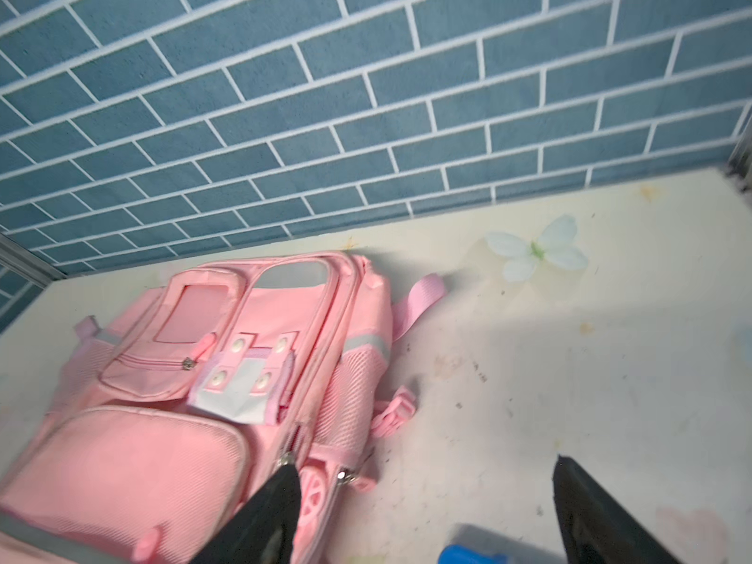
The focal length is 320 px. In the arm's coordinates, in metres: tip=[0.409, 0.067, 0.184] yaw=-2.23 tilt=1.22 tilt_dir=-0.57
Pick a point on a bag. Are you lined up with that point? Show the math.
Bag: pixel (225, 384)
Where the gripper would land if lowered straight down: (482, 548)
Gap right in the image: about -0.219 m
Gap up in the image: about 0.119 m
Image right, in the arm's axes = (cos(yaw), sin(yaw)) = (cos(-2.23), sin(-2.23)) = (-0.612, -0.790)
Image up, in the arm's axes = (-sin(yaw), cos(yaw)) = (0.790, -0.612)
Move = gap right * image right + gap up * image up = -0.219 * (-0.612, -0.790) + 0.119 * (0.790, -0.612) = (0.228, 0.100) m
Goal = tip + move = (0.409, 0.067) + (0.228, 0.100) = (0.637, 0.167) m
Distance to move = sqrt(0.228^2 + 0.100^2) = 0.249 m
Lined up (within 0.02 m)? 0.249 >= 0.02, so no
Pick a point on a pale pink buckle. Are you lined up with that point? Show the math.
Pale pink buckle: pixel (397, 412)
Where the gripper would land if lowered straight down: (482, 548)
Gap right in the image: about -0.057 m
Gap up in the image: about 0.088 m
Image right, in the arm's axes = (cos(yaw), sin(yaw)) = (cos(-2.23), sin(-2.23)) = (-0.612, -0.790)
Image up, in the arm's axes = (-sin(yaw), cos(yaw)) = (0.790, -0.612)
Move = gap right * image right + gap up * image up = -0.057 * (-0.612, -0.790) + 0.088 * (0.790, -0.612) = (0.104, -0.009) m
Goal = tip + move = (0.409, 0.067) + (0.104, -0.009) = (0.513, 0.058) m
Distance to move = sqrt(0.104^2 + (-0.009)^2) = 0.104 m
Lined up (within 0.02 m)? 0.104 >= 0.02, so no
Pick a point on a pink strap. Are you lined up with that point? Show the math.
Pink strap: pixel (429, 288)
Where the gripper would land if lowered straight down: (482, 548)
Gap right in the image: about -0.020 m
Gap up in the image: about 0.189 m
Image right, in the arm's axes = (cos(yaw), sin(yaw)) = (cos(-2.23), sin(-2.23)) = (-0.612, -0.790)
Image up, in the arm's axes = (-sin(yaw), cos(yaw)) = (0.790, -0.612)
Move = gap right * image right + gap up * image up = -0.020 * (-0.612, -0.790) + 0.189 * (0.790, -0.612) = (0.162, -0.100) m
Goal = tip + move = (0.409, 0.067) + (0.162, -0.100) = (0.571, -0.033) m
Distance to move = sqrt(0.162^2 + (-0.100)^2) = 0.190 m
Lined up (within 0.02 m)? 0.190 >= 0.02, so no
